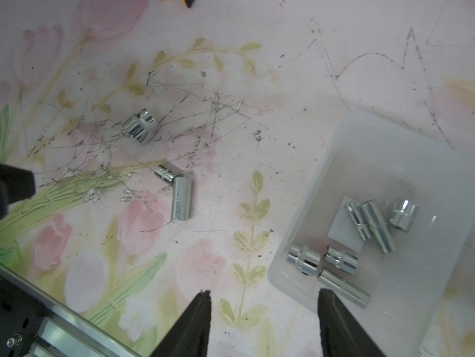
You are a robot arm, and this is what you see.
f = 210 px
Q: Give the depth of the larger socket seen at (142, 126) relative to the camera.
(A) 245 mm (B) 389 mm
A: (A)
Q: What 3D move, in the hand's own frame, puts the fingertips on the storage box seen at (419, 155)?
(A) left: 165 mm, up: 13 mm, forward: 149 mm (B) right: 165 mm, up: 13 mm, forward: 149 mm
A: (B)
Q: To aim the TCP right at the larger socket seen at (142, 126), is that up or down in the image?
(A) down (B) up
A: (B)
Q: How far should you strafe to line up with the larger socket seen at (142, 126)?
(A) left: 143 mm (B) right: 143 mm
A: (A)
